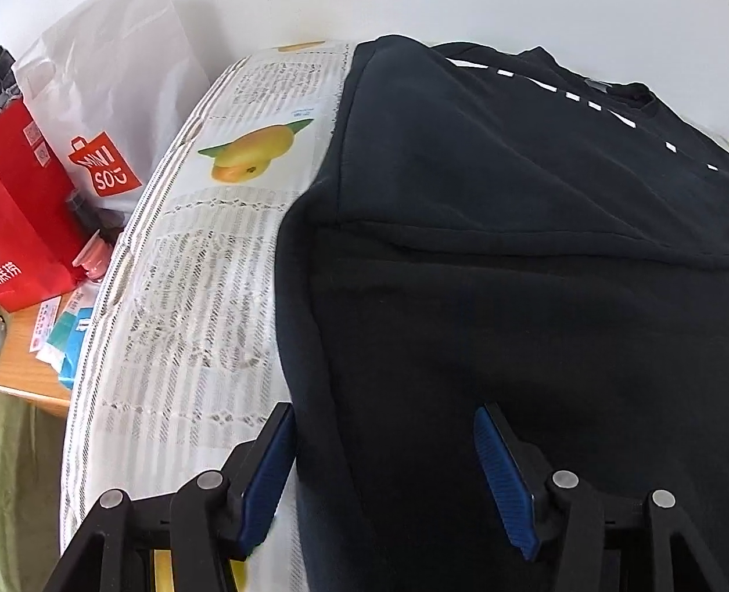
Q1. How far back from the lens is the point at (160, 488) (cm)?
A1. ~11.4 cm.

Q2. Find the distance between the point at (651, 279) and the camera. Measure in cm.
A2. ~15.1 cm.

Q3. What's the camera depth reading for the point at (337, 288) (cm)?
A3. ~14.7 cm.

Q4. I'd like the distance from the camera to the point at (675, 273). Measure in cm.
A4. ~15.4 cm.

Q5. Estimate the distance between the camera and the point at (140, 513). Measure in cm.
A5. ~6.2 cm.

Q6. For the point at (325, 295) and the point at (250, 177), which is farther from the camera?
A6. The point at (250, 177).

